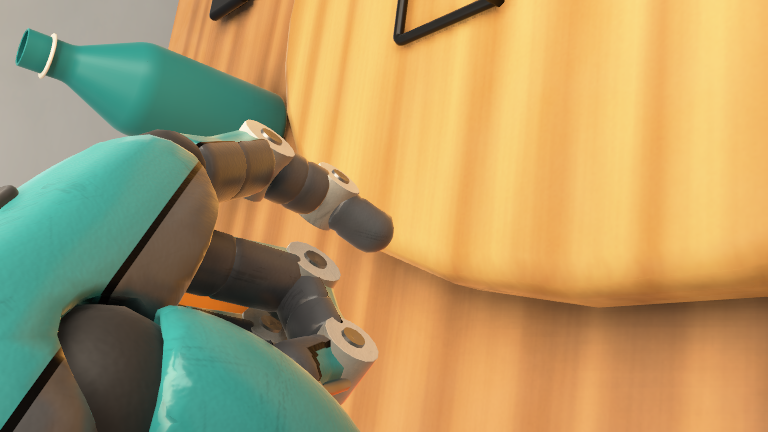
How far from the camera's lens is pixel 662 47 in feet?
0.810

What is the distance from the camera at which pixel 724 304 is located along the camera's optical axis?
253 mm

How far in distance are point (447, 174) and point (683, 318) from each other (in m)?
0.118

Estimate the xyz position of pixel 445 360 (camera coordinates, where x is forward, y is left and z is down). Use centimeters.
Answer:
(35.2, -3.2, 7.5)

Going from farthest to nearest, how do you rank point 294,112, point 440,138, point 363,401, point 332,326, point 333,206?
point 294,112
point 363,401
point 440,138
point 333,206
point 332,326

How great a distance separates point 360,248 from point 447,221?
0.183 metres

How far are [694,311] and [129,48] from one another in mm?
397

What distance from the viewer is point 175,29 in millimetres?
811

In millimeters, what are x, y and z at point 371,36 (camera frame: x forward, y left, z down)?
(396, 7, -104)

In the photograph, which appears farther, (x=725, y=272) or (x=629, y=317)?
(x=629, y=317)

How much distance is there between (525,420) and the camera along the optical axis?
30.6 centimetres

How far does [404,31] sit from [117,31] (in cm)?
108.3

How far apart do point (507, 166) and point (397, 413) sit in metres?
0.157

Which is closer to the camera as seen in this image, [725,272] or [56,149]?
[725,272]

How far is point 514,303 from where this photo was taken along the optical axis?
327mm

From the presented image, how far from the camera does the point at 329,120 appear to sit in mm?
409

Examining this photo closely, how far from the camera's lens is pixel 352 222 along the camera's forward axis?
127 mm

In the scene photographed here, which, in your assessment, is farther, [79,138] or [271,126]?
[79,138]

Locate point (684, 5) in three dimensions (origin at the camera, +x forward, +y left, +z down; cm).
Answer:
(24.4, -10.8, -7.5)

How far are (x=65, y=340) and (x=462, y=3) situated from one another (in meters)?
0.315

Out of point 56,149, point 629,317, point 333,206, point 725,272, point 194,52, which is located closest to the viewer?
point 333,206

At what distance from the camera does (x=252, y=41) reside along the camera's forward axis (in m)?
0.633

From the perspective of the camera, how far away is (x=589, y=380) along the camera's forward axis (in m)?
0.287
